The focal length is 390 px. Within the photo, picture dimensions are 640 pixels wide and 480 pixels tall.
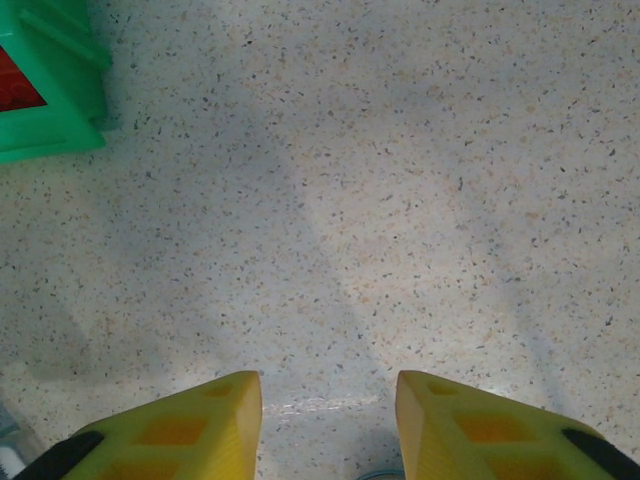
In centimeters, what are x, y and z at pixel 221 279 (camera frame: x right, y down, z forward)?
(-6.2, 2.5, 24.7)

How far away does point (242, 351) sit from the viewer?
249 mm

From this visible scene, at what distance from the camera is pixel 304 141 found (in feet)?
0.778

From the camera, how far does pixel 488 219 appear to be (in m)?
0.230

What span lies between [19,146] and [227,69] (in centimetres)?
12.4

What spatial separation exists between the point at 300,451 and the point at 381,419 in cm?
5.6

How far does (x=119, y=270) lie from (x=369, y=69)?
0.657 ft

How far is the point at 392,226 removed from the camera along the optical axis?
236 millimetres

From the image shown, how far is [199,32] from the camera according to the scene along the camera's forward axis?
23.9cm

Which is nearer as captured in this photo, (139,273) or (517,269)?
(517,269)

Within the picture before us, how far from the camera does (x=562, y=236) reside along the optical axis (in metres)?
0.227

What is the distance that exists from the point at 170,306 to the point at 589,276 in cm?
25.6

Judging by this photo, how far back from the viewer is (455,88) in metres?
0.227

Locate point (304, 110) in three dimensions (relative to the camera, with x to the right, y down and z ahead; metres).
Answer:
(-0.009, -0.078, 0.236)

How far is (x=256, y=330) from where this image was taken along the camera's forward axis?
0.247 metres

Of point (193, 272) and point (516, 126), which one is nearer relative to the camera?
point (516, 126)

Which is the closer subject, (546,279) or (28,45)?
(28,45)

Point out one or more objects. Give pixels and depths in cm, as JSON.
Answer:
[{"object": "red-filled bin", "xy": [51, 109], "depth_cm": 20.1}]
